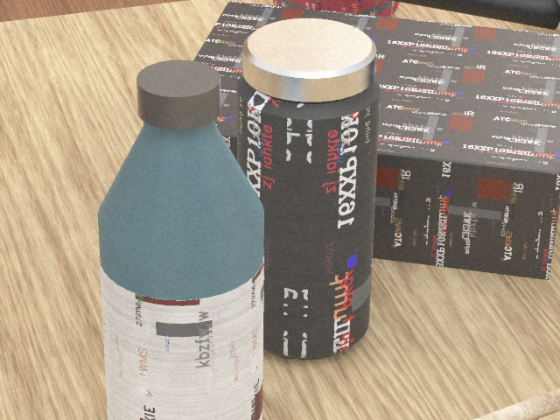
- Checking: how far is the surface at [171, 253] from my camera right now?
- 60.6 centimetres.
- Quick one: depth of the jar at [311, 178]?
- 71.6 centimetres.
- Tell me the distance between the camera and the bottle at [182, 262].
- 60.7 centimetres.
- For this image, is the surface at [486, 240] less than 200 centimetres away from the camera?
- Yes.
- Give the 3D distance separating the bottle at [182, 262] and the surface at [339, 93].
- 13.0 centimetres.
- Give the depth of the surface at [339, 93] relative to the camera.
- 70.1 centimetres.
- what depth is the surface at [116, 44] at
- 105.8 centimetres.
